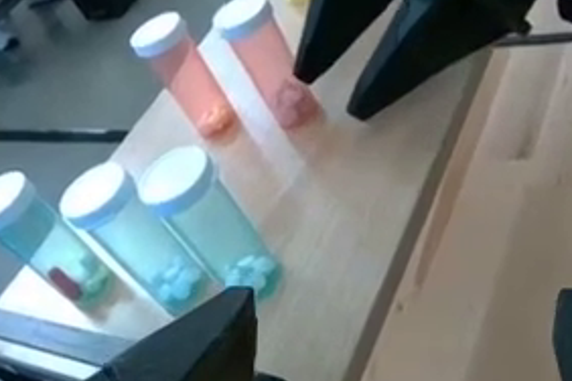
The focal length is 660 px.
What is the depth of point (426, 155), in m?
0.269
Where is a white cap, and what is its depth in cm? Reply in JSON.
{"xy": [177, 181], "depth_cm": 22.0}
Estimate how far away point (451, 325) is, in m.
0.384
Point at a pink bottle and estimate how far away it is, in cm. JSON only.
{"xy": [244, 19], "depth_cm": 27.7}
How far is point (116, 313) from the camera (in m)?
0.274
